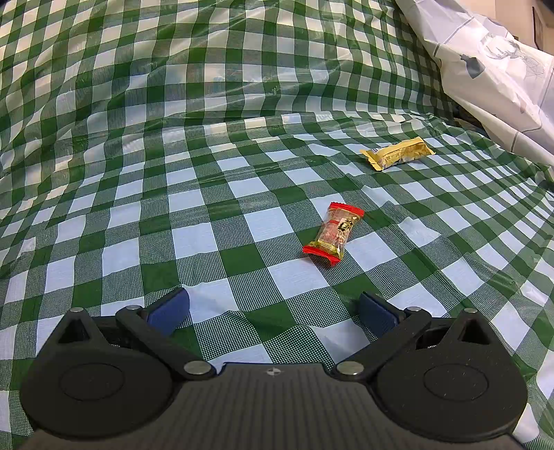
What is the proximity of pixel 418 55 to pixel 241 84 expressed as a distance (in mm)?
495

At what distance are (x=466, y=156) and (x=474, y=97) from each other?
225 mm

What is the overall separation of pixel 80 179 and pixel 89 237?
0.151 m

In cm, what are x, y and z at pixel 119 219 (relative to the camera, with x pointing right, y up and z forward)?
(-13.9, 1.1, 20.5)

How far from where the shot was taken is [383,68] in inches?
17.11

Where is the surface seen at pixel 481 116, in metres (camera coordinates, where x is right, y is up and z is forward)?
(0.485, 0.269, 0.411)

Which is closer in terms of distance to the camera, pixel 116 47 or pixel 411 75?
pixel 116 47

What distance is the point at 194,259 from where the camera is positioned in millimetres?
172

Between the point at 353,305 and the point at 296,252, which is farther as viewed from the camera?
the point at 296,252

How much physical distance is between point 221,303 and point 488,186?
383 mm

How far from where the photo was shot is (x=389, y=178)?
0.874ft

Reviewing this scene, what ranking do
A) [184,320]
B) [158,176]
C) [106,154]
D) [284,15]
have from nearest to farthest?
1. [184,320]
2. [158,176]
3. [106,154]
4. [284,15]

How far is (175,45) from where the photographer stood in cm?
28.6

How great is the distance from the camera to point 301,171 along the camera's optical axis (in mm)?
270

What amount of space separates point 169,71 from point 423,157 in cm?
39.3

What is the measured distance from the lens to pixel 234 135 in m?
0.345

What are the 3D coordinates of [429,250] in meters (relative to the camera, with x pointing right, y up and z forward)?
(0.123, -0.015, 0.178)

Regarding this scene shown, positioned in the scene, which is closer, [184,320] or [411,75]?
[184,320]

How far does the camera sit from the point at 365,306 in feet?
0.418

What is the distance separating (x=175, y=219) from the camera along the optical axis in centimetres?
20.5

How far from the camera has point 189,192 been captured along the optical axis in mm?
237

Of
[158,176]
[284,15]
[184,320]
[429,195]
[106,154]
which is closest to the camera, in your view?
[184,320]

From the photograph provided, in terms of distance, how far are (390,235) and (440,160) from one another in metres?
0.234
